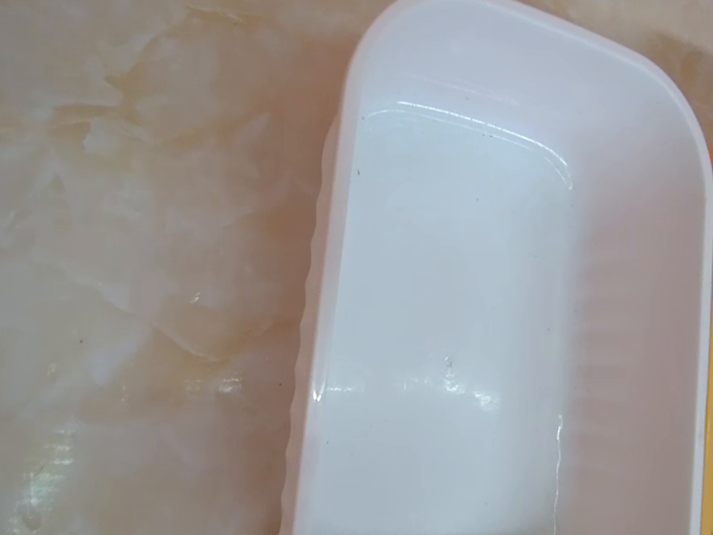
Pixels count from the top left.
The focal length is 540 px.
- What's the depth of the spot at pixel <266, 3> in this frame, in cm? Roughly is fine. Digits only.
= 23
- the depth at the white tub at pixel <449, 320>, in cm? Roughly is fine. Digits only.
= 24
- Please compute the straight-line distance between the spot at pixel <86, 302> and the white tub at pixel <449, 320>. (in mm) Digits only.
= 148
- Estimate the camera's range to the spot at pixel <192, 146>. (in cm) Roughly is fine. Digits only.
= 22
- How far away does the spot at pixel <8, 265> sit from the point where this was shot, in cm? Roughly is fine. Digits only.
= 19
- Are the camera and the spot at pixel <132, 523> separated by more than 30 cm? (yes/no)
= No.
